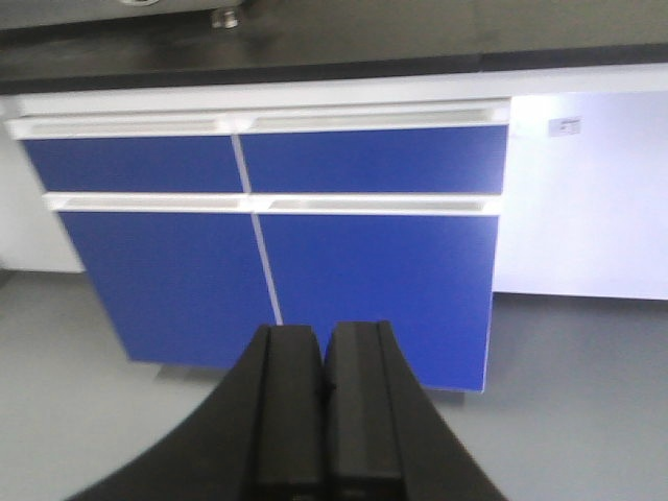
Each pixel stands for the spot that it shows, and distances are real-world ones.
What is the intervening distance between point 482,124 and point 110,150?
1.915ft

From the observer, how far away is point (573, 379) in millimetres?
1109

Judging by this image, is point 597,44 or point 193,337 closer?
point 597,44

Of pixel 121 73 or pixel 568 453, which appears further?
pixel 568 453

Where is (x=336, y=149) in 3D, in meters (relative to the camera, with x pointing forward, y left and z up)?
(0.760, -0.020, 0.117)

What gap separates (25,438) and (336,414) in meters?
1.362

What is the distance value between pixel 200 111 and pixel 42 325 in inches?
41.24

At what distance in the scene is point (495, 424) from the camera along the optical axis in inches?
41.25

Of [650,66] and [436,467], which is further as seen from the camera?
[650,66]

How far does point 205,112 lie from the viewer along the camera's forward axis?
30.15 inches

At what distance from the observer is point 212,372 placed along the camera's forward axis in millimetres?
1238

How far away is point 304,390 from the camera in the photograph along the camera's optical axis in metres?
0.093

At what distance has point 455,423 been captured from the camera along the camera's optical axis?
3.510ft

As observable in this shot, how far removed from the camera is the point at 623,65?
60.5cm

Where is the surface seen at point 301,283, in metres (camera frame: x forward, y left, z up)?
(0.937, 0.040, -0.099)

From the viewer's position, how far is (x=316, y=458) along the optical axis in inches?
3.04

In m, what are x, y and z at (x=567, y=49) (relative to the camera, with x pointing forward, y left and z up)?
(0.604, -0.284, 0.209)

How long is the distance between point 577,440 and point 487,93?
0.729 m

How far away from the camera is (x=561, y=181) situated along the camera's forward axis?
3.531 ft

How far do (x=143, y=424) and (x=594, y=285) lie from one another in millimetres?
1085

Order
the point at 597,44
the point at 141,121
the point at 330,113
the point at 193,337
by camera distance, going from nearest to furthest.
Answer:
the point at 597,44 → the point at 330,113 → the point at 141,121 → the point at 193,337

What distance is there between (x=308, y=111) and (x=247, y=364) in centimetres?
66.1

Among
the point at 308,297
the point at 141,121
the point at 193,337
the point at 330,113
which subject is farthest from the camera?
the point at 193,337
